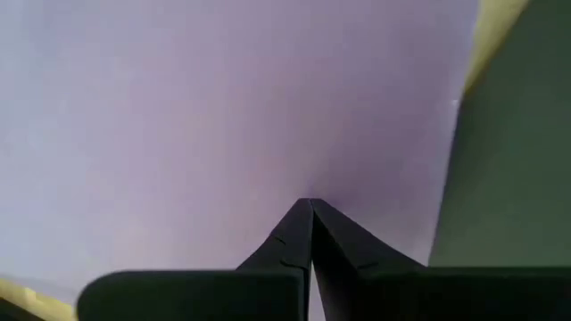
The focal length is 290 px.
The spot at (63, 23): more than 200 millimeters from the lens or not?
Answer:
Nope
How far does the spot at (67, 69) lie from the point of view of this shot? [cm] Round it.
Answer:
13
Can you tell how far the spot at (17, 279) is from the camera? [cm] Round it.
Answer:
20
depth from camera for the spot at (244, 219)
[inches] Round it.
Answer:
5
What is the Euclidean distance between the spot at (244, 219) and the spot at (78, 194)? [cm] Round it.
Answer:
10
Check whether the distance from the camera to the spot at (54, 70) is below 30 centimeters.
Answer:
Yep
